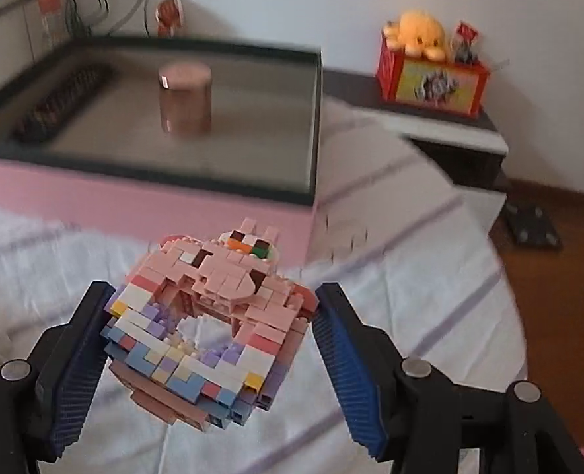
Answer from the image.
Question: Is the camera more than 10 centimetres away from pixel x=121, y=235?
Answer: yes

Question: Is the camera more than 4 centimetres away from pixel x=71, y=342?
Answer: yes

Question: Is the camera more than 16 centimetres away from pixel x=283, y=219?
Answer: yes

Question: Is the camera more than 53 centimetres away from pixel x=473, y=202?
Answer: yes

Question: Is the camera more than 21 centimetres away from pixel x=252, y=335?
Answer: no

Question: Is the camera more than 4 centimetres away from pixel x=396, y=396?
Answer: yes

